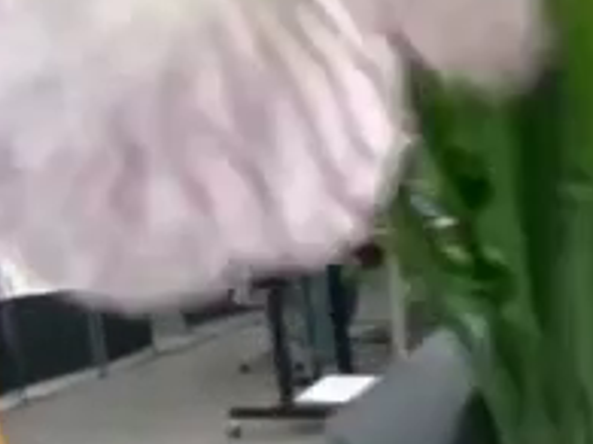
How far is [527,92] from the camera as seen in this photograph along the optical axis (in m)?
0.087

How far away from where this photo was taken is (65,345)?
6533 millimetres

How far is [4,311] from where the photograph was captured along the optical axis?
20.655 ft

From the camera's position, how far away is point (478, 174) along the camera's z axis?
0.295 feet

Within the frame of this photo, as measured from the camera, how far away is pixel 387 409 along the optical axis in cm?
8.0
